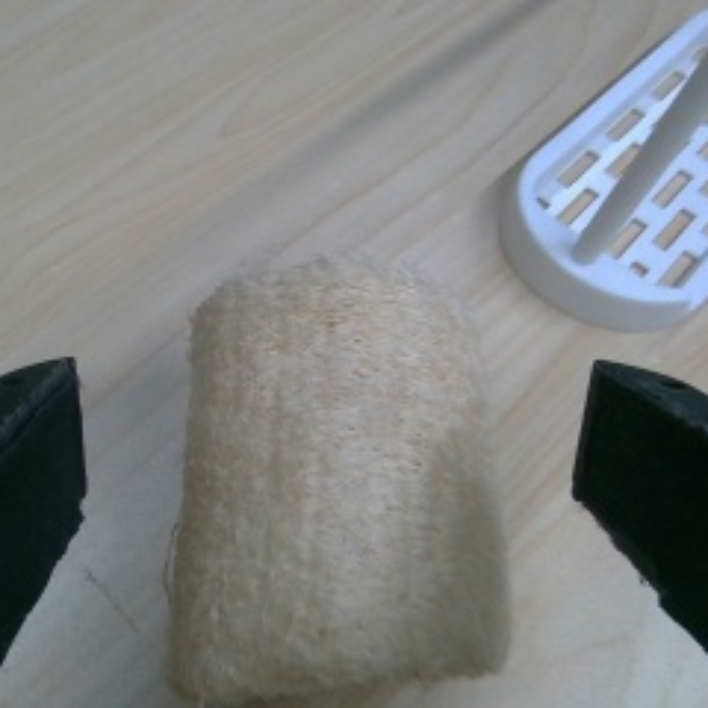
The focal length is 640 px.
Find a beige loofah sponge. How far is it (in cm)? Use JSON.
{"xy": [334, 488], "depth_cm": 10.1}
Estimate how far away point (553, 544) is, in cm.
15.6
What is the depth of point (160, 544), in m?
0.15
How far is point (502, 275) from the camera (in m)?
0.20
